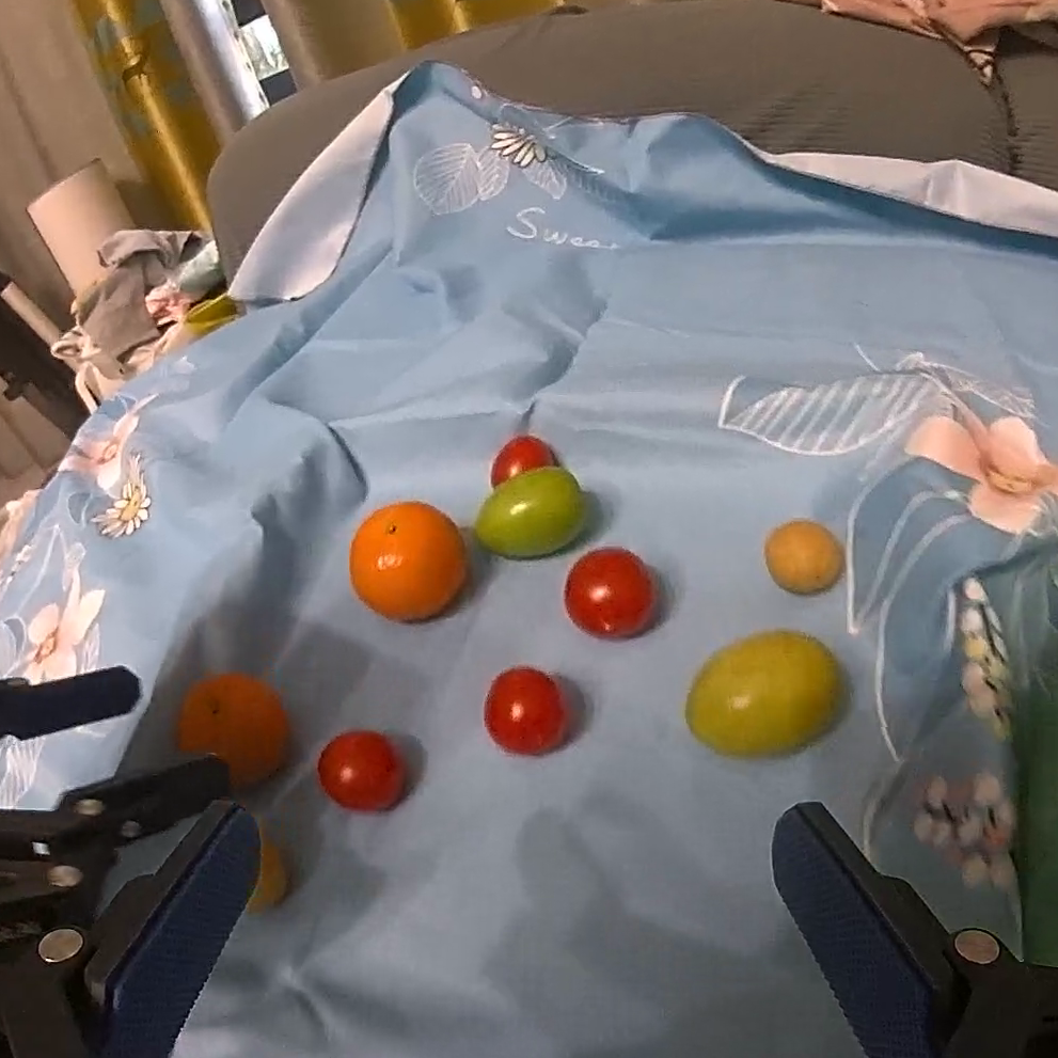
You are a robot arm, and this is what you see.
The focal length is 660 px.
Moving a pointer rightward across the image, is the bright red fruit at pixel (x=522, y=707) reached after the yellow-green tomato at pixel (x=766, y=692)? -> no
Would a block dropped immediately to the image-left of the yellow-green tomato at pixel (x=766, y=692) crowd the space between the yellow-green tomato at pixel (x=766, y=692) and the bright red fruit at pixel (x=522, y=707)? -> yes
